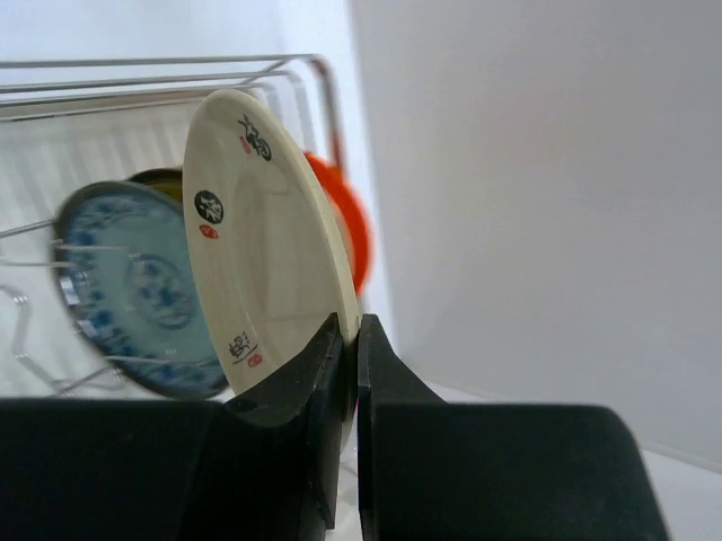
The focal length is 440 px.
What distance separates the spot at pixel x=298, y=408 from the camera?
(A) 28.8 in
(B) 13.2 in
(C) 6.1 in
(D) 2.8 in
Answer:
D
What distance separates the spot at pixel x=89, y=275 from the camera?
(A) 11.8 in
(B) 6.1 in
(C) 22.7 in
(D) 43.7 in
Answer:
A
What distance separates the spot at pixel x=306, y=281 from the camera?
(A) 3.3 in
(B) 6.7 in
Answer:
B
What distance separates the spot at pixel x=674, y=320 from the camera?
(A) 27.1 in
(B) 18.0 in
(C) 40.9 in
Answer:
B
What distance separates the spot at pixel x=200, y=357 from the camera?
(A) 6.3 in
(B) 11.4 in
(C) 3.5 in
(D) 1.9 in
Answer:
B
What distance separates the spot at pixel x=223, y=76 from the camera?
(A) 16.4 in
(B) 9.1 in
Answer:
A
